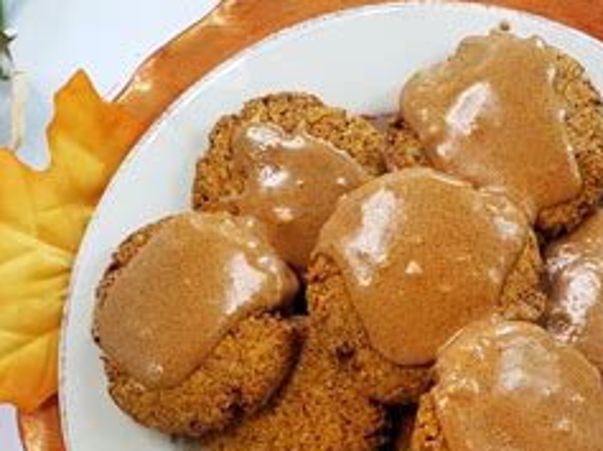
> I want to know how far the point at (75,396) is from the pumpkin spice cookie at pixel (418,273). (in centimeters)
15 centimeters.
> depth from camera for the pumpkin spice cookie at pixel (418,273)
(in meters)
0.69 meters.
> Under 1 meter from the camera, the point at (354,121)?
Yes.
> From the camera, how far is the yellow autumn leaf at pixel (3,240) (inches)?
30 inches.
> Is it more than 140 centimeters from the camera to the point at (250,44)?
No.
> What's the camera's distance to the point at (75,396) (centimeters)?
75 centimeters.
